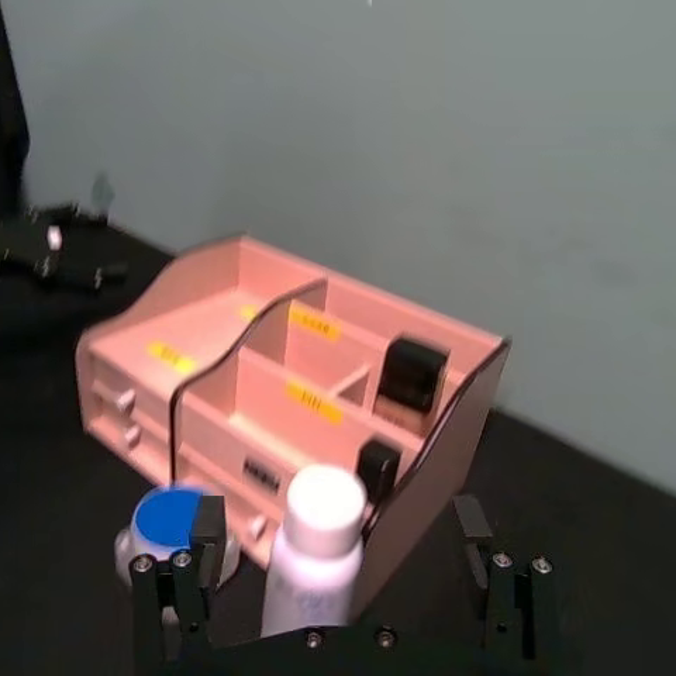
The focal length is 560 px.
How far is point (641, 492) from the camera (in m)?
0.481
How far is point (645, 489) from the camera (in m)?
0.485
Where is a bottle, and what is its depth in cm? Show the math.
Position in the image: (317, 549)
Endpoints: (274, 546), (361, 564)
Size in the image = sqrt((361 - 274)^2 + (564 - 546)^2) = 89 px
Physical size: about 4.1 cm
Distance = focal length * physical size / size in the image = 560 * 4.1 / 89 = 25.8 cm
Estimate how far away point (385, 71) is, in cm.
55.1
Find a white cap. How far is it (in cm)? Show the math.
Position in the image: (326, 499)
Endpoints: (319, 557), (330, 465)
Size in the image = sqrt((330 - 319)^2 + (557 - 465)^2) = 93 px
Physical size: about 4.1 cm
Distance = focal length * physical size / size in the image = 560 * 4.1 / 93 = 24.7 cm
